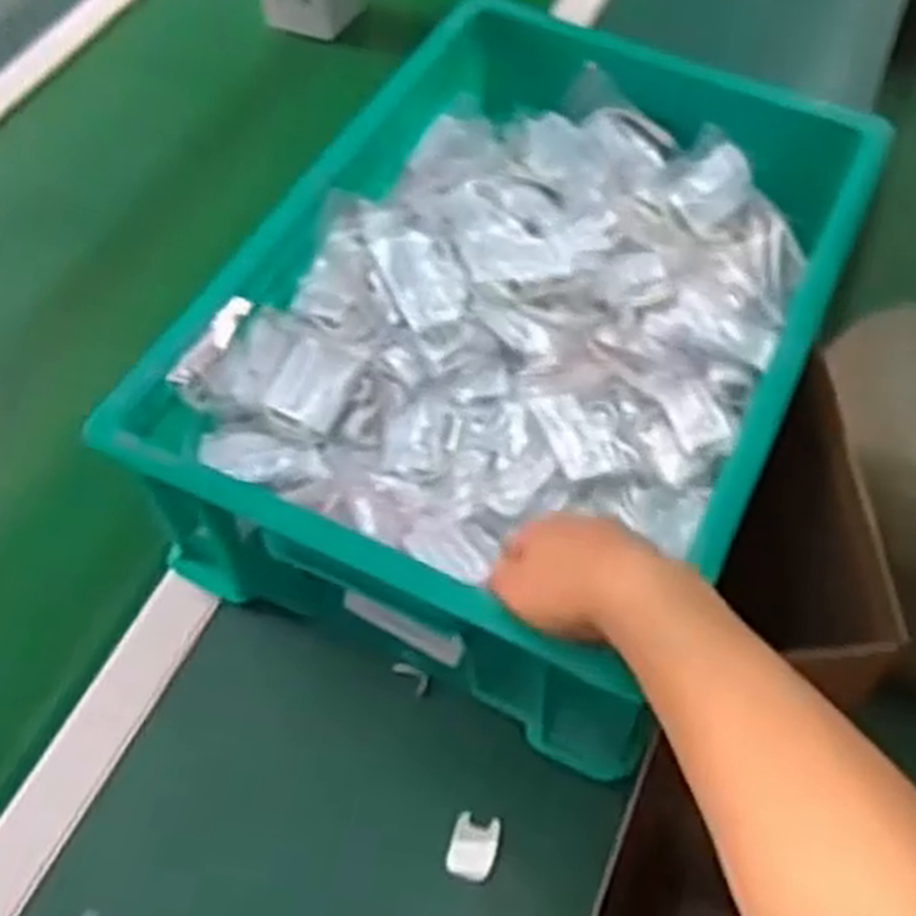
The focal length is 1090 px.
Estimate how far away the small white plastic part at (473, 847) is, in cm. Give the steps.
Opposite edges: (497, 817), (478, 883)
Physical span: about 4.1 cm
Span in pixels = sqrt((497 - 478)^2 + (883 - 817)^2) = 69 px
Distance = focal length * physical span / span in pixels = 1090 * 4.1 / 69 = 64.8 cm
